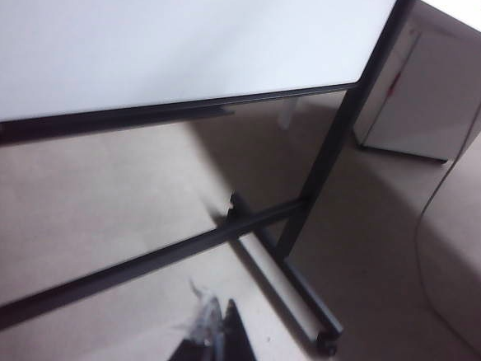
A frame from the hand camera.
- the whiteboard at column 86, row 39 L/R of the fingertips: left
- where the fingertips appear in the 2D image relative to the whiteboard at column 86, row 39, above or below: below
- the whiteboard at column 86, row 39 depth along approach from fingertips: 335 millimeters
